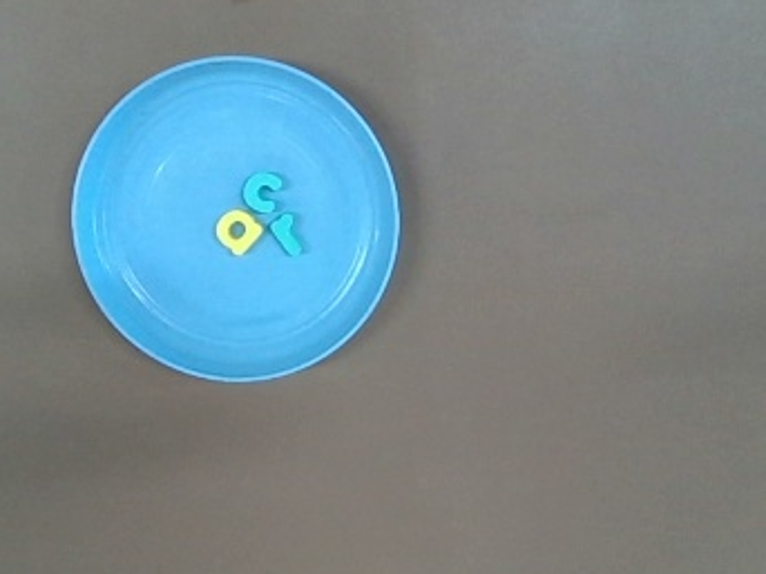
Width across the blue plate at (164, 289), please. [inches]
7.8 inches.
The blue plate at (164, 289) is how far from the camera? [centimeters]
55.0 centimeters.
